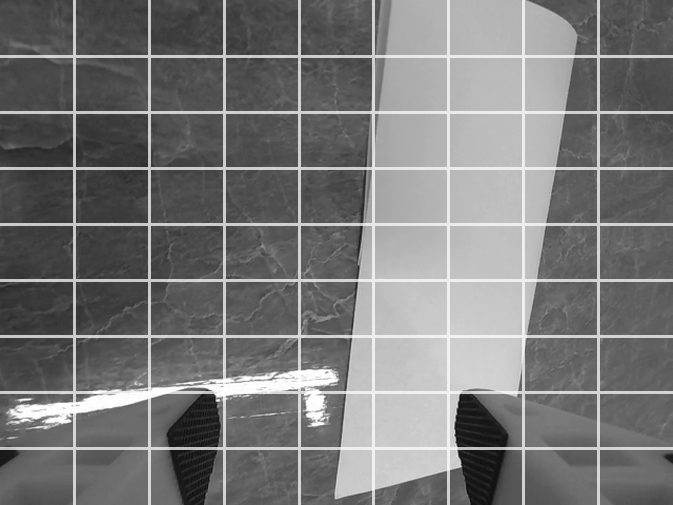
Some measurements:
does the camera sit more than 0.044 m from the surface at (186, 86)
yes

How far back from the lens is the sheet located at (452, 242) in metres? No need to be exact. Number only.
0.17

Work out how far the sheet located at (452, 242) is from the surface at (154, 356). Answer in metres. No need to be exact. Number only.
0.12

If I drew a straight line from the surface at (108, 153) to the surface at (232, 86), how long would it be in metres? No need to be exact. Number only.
0.04

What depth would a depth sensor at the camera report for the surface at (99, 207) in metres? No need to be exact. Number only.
0.10

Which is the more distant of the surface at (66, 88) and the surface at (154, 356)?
surface at (154, 356)

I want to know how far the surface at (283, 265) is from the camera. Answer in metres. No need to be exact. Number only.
0.13

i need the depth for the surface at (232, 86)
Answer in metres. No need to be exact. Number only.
0.11

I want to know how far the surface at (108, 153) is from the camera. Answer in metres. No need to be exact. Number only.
0.10

